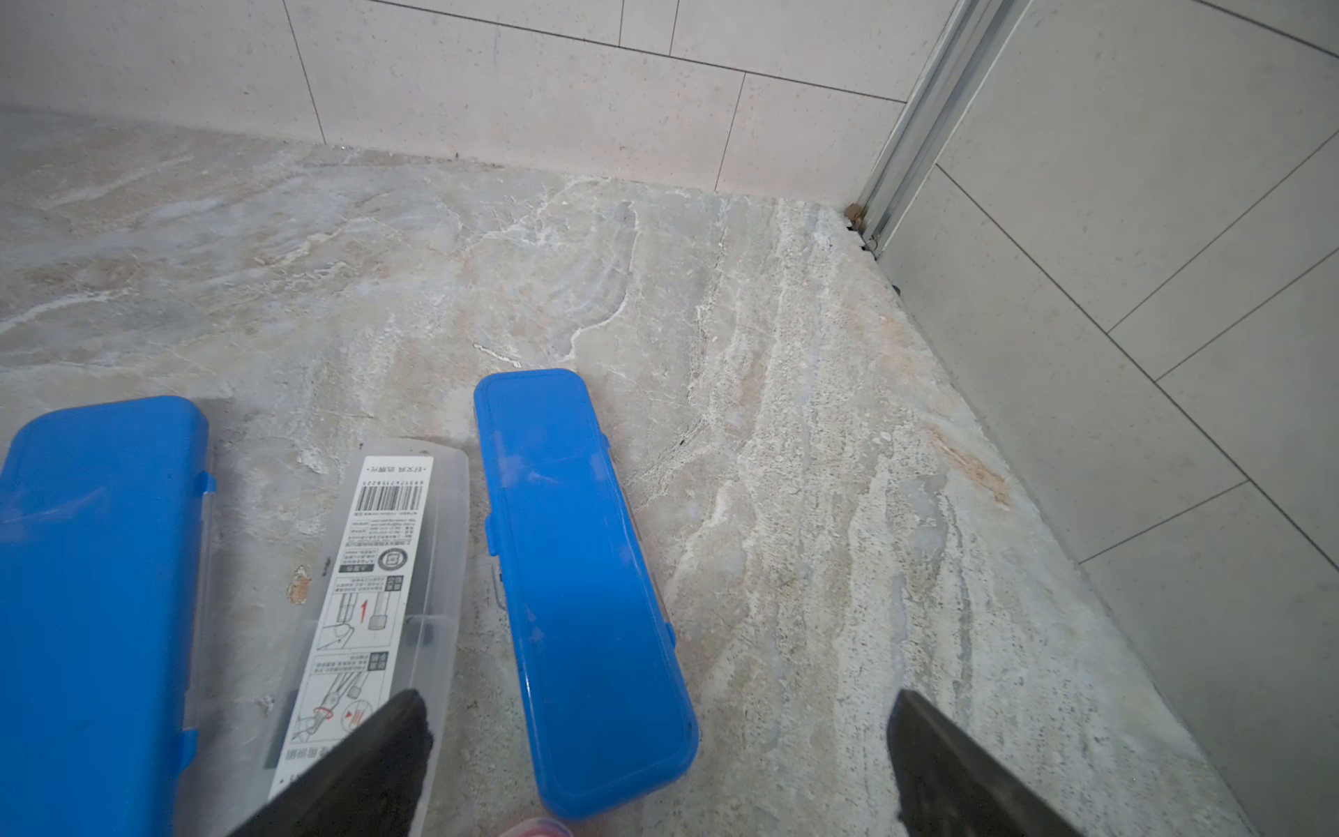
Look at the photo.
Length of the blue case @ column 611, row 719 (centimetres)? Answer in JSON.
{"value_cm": 15.9}
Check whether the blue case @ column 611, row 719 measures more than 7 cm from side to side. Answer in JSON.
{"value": false}
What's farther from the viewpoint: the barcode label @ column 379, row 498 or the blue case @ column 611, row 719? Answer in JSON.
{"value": "barcode label"}
